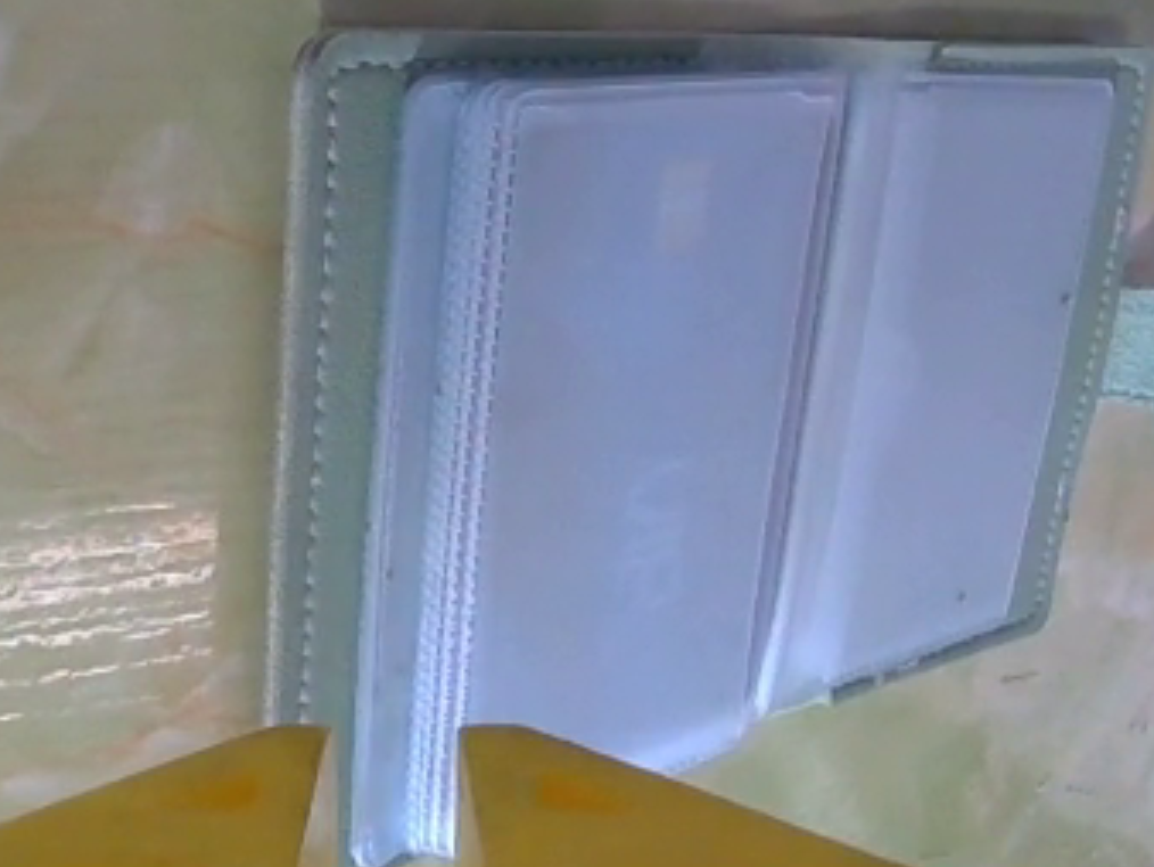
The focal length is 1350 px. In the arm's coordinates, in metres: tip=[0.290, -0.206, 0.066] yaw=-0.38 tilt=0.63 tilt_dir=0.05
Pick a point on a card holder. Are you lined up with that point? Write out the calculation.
Card holder: at (722, 390)
Spot straight below the gripper: (109, 460)
Offset right in the picture ≈ 0.078 m
Offset up in the picture ≈ -0.004 m
Picture right, in the arm's axes = (cos(yaw), sin(yaw)) = (cos(-0.38), sin(-0.38)) = (0.929, -0.371)
Picture up, in the arm's axes = (-sin(yaw), cos(yaw)) = (0.371, 0.929)
Move = offset right × picture right + offset up × picture up = 0.078 × (0.929, -0.371) + (-0.004) × (0.371, 0.929) = (0.071, -0.033) m
New position = tip + move = (0.290, -0.206) + (0.071, -0.033) = (0.361, -0.239) m
Distance to move = √(0.071² + (-0.033)²) = 0.078 m
Lined up (within 0.02 m)? 0.078 ≥ 0.02, so no
